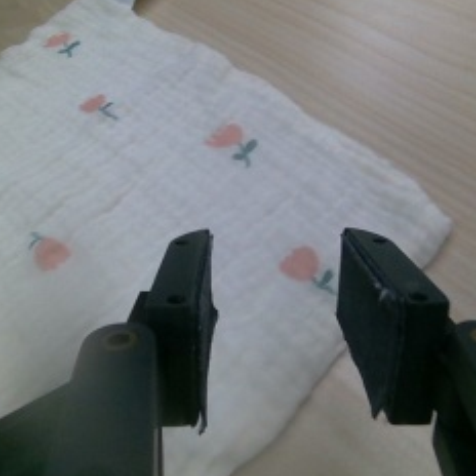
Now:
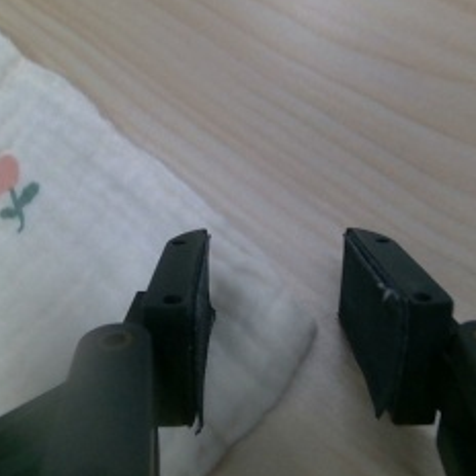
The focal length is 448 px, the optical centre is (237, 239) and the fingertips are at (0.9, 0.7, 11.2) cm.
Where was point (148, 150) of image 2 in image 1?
[328, 124]
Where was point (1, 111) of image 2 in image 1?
[224, 99]
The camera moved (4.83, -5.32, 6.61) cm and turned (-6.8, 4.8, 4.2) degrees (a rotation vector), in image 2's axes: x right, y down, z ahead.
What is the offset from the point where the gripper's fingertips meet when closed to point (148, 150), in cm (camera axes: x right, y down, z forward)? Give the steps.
Match in image 1: (328, 124)
Lens distortion: small
Without the rotation = (328, 124) rotated by (6.8, -4.8, -4.2) degrees = (281, 62)
Disparity in x = 281 - 148 = 133 px
Pixels from centre = 281 - 237 = 44 px
Depth = (focal length × move right - pixels from centre × move ahead) / disparity = (448 × 4.83 - 44 × 6.61) / 133 = (2163.84 - 290.84) / 133 = 1873 / 133 = 14.1 cm
Right of the camera = (x - centre x) × depth / focal length = (148 - 237) × 14.1 / 448 = -2.8 cm
Down from the camera = (y - centre y) × depth / focal length = (150 - 239) × 14.1 / 448 = -2.8 cm
From the fingertips = (right, down, depth) - fingertips = (-2.8, -2.8, 14.1) - (0.9, 0.7, 11.2) = (-3.7, -3.5, 2.9) cm
Would the fingertips close on that exact spot? no
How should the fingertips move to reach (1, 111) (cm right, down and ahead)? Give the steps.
Match in image 1: (224, 99)
Lens distortion: small
Without the rotation = (224, 99) rotated by (6.8, -4.8, -4.2) degrees = (172, 40)
Disparity in x = 172 - 1 = 171 px
Pixels from centre = 172 - 237 = -65 px
Depth = (focal length × move right - pixels from centre × move ahead) / disparity = (448 × 4.83 - (-65) × 6.61) / 171 = (2163.84 - (-429.65)) / 171 = 2593.49 / 171 = 15.2 cm
Right of the camera = (x - centre x) × depth / focal length = (1 - 237) × 15.2 / 448 = -8.0 cm
Down from the camera = (y - centre y) × depth / focal length = (111 - 239) × 15.2 / 448 = -4.3 cm
From the fingertips = (right, down, depth) - fingertips = (-8.0, -4.3, 15.2) - (0.9, 0.7, 11.2) = (-8.9, -5.0, 4.0) cm
Would the fingertips close on that exact spot? no
